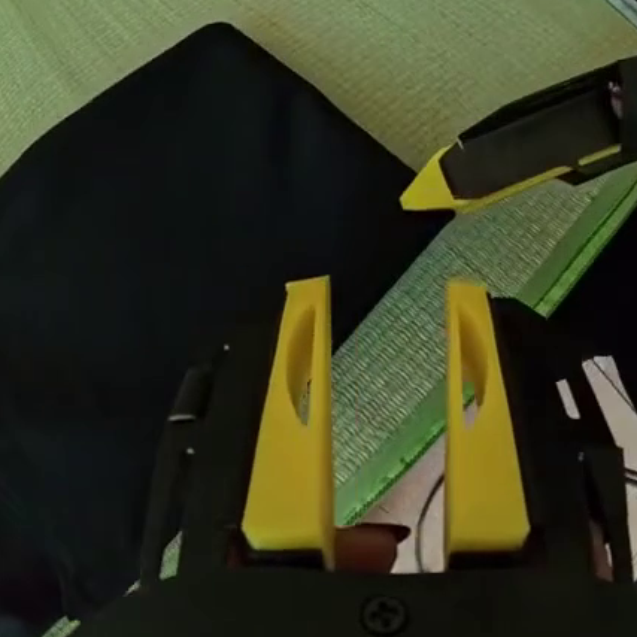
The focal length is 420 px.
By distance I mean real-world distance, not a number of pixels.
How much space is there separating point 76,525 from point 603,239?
406 mm

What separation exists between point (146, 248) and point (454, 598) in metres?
0.251

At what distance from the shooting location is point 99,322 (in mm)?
246

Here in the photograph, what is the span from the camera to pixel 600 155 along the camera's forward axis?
0.390 ft

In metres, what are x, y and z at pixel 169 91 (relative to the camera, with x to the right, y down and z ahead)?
(-0.108, -0.154, 0.259)

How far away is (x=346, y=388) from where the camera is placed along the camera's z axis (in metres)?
0.240

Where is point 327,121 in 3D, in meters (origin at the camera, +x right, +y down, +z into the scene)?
(0.003, -0.128, 0.256)

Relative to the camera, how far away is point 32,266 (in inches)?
9.88

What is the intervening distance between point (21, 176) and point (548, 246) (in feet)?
1.234

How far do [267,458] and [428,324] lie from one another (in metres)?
0.185

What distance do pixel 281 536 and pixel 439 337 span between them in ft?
0.643

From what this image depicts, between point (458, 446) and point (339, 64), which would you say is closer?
point (458, 446)

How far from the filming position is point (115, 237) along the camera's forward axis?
0.824 feet

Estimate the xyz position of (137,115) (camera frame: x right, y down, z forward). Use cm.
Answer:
(-12.8, -13.6, 25.7)

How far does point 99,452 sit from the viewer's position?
23.4 centimetres

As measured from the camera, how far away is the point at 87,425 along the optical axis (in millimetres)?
237

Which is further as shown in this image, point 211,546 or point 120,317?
point 120,317

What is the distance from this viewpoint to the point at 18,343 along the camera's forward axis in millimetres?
245

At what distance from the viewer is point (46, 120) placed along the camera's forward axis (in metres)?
0.287

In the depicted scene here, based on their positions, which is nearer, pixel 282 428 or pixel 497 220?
pixel 282 428

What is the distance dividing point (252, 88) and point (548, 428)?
27.3cm
